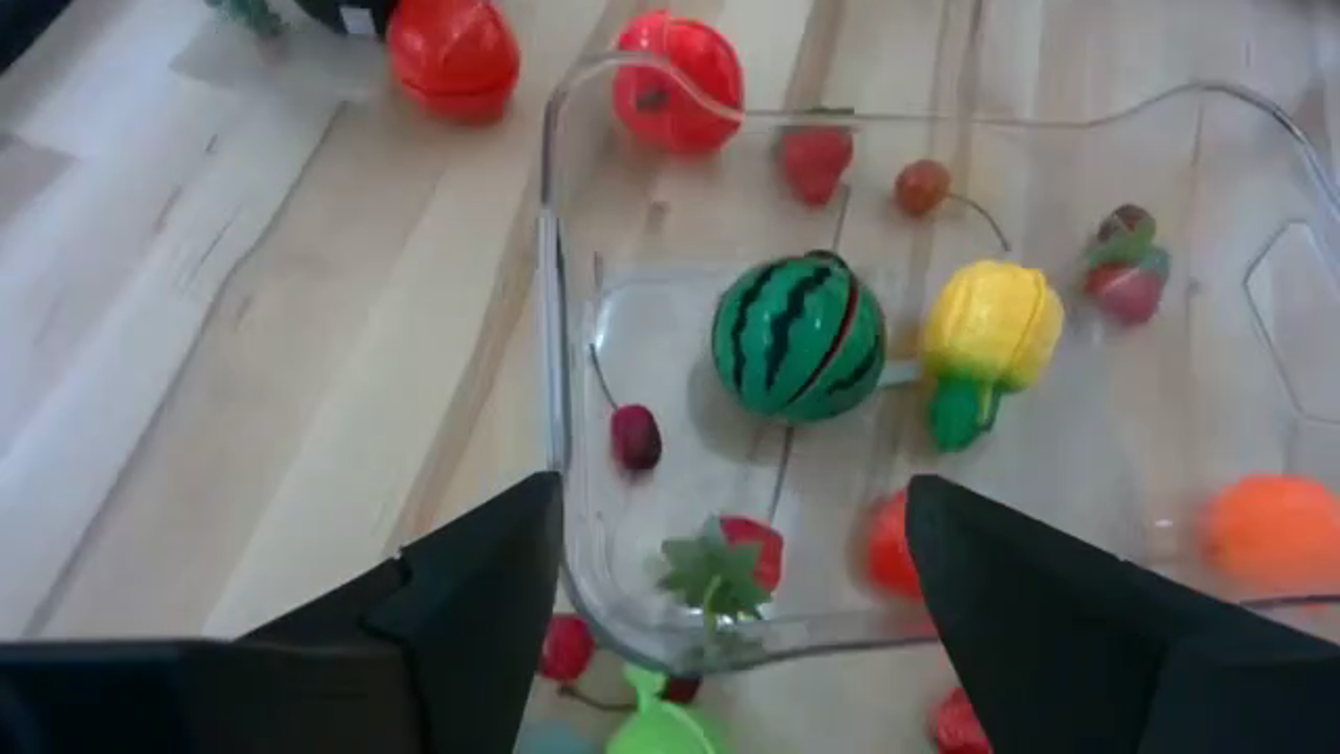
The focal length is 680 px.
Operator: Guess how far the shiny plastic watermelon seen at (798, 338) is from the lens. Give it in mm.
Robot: 224 mm
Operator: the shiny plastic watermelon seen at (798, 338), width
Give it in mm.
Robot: 61 mm
